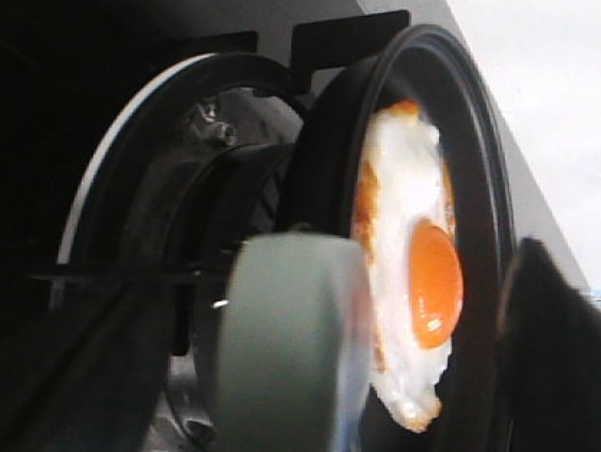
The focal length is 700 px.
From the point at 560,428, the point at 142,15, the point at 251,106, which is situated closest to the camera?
the point at 560,428

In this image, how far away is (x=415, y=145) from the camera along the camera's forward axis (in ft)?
0.801

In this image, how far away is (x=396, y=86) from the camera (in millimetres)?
231

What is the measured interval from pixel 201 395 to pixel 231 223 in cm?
5.1

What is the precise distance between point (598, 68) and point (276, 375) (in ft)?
1.794

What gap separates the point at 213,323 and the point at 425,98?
10.7cm

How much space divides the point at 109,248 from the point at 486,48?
1.428 ft

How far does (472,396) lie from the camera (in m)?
0.273

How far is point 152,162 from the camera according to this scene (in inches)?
8.42

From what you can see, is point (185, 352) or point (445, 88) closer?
point (185, 352)

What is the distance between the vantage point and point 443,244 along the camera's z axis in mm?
249

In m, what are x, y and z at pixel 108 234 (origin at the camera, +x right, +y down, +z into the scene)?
(-0.052, 0.002, 0.198)

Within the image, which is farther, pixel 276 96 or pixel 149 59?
pixel 276 96

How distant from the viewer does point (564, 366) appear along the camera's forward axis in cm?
8.9

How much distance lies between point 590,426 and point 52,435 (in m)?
0.060

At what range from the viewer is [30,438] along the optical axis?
7.6cm

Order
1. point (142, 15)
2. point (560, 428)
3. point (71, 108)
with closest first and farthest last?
1. point (560, 428)
2. point (71, 108)
3. point (142, 15)

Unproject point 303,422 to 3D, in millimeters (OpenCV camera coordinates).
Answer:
(0, 22, 82)

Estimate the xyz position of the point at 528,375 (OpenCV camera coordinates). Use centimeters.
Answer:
(3.2, 2.1, 9.8)

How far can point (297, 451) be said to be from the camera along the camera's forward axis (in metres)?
0.083

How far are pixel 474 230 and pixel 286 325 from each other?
0.214 meters

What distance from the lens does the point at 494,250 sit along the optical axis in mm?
288
